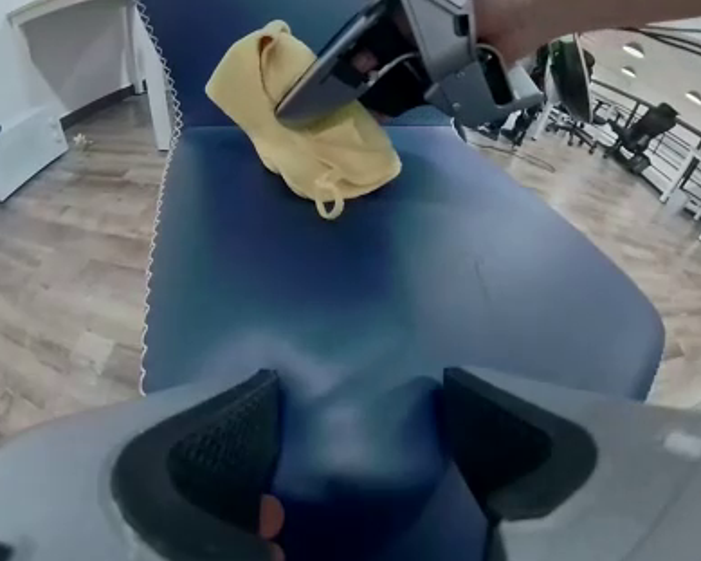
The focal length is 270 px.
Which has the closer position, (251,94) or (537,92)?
(537,92)

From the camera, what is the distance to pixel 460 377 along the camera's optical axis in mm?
85

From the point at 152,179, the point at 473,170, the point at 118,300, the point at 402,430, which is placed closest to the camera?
the point at 402,430

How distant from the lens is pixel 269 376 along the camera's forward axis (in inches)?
3.46

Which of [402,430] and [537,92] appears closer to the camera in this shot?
[402,430]

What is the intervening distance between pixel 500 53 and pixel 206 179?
0.731 feet

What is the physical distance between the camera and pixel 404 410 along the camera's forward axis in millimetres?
111

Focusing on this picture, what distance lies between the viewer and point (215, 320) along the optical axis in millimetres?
122

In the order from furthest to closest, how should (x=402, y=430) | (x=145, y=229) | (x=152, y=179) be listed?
(x=152, y=179)
(x=145, y=229)
(x=402, y=430)

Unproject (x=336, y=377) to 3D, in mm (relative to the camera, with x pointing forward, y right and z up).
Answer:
(116, -6, -42)

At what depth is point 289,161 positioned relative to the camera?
0.191 meters

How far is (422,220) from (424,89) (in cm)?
9.5

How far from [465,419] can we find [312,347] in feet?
0.230

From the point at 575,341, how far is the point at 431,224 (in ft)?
0.422

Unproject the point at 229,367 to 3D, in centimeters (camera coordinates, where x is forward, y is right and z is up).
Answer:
(11.1, -5.1, -3.8)

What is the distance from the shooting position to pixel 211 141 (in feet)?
0.738

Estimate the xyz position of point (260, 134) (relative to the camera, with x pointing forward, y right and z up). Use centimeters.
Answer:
(18.8, -7.2, 11.2)

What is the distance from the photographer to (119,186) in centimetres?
86.0

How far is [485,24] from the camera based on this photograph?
106 mm

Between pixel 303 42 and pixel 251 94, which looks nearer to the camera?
pixel 251 94

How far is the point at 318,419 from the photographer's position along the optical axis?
0.104 m

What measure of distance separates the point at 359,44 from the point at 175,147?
19.2cm

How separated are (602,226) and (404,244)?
2.133 metres
